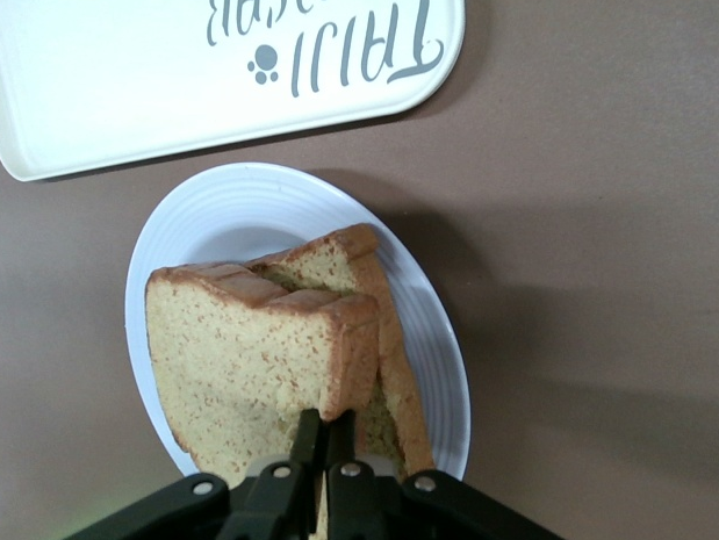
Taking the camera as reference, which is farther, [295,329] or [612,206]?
[612,206]

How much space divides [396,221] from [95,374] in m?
0.313

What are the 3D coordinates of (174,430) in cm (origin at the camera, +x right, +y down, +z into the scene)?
(-9.2, 8.0, 22.1)

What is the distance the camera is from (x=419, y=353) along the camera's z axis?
0.188 m

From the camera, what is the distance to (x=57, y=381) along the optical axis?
0.416m

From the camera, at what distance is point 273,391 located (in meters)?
0.167

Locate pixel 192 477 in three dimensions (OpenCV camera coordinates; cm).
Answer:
(-4.2, 5.2, 11.1)

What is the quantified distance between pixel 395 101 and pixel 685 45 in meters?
0.108

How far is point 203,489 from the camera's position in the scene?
0.351 ft

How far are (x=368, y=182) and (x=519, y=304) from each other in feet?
0.300

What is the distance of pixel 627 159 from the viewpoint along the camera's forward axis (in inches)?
6.64

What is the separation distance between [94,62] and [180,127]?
90 mm

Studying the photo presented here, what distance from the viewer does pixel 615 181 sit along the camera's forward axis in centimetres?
17.2

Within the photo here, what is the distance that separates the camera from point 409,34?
0.635ft

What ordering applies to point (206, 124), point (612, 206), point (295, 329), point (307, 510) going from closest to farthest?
point (307, 510)
point (295, 329)
point (612, 206)
point (206, 124)

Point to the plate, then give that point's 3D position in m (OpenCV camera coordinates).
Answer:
(216, 210), at (-0.074, -0.031, 0.232)

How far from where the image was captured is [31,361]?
43.3 centimetres

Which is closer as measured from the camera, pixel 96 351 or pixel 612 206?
pixel 612 206
